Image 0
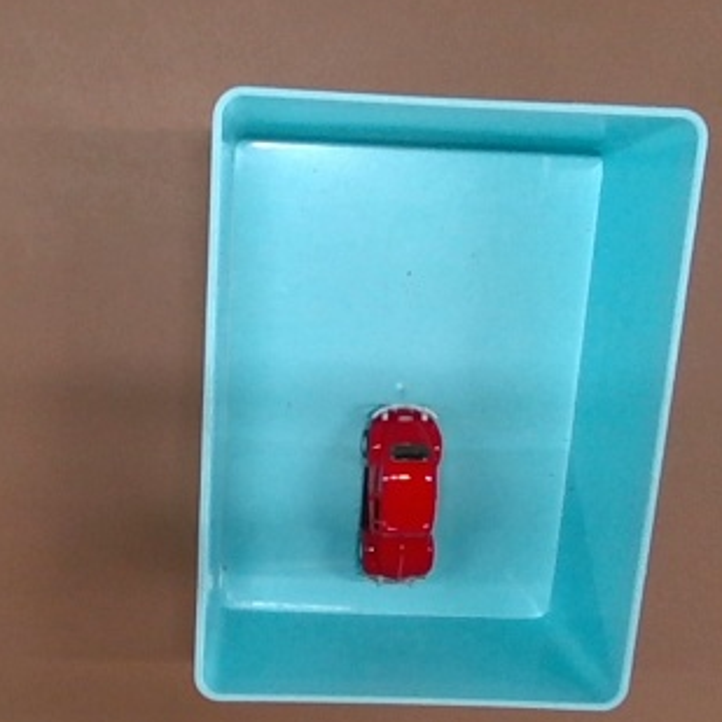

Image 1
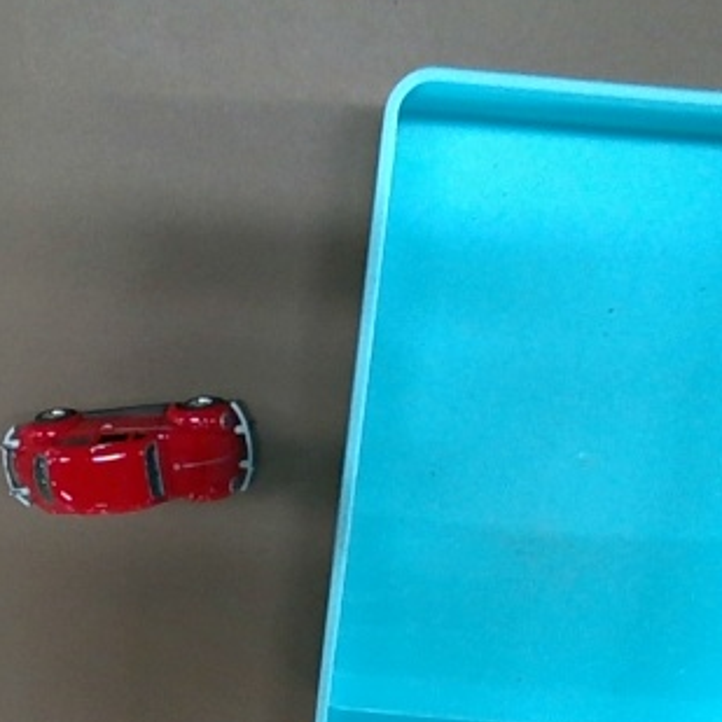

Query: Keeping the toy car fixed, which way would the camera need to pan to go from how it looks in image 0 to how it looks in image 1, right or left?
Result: Right.
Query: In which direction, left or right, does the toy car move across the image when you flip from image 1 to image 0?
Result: Right.
